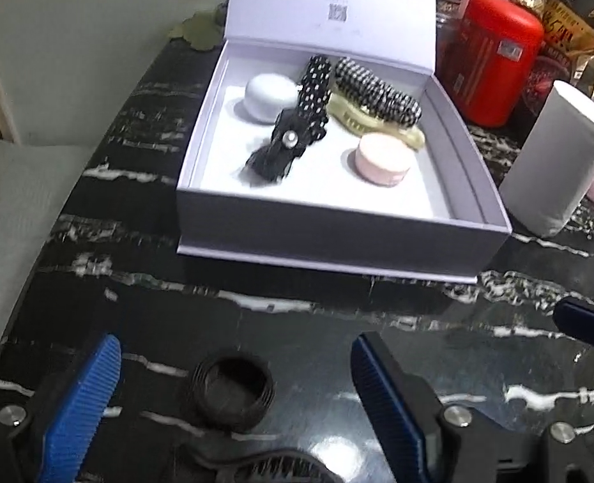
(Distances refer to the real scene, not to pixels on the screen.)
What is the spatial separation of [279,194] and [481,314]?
0.589 feet

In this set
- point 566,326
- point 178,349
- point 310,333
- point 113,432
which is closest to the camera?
point 566,326

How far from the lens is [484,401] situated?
0.22m

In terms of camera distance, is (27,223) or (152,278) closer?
(152,278)

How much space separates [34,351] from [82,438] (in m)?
0.16

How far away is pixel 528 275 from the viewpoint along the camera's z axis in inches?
11.77

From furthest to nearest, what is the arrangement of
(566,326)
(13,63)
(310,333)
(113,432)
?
(13,63), (310,333), (113,432), (566,326)

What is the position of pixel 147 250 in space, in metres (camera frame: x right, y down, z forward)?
(-0.100, 0.007, 0.252)

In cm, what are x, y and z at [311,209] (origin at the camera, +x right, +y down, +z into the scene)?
(0.8, -1.8, 22.5)

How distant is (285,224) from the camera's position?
9.29 inches

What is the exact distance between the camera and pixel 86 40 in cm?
56.8

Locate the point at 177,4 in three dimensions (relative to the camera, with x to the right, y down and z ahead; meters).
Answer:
(-0.181, -0.387, 0.533)

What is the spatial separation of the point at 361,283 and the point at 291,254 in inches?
2.05

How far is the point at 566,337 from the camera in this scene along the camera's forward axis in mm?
264

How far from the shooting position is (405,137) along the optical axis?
0.36 m

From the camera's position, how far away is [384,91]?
33.9 cm

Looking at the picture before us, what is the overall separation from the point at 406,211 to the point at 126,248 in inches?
8.59

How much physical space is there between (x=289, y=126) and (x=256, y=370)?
7.38 inches

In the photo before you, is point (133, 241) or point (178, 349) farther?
point (133, 241)

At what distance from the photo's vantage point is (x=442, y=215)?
1.043ft

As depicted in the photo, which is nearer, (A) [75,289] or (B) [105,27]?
(A) [75,289]

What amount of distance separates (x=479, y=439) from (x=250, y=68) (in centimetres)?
38.4

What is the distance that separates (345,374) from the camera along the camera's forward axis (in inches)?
8.77
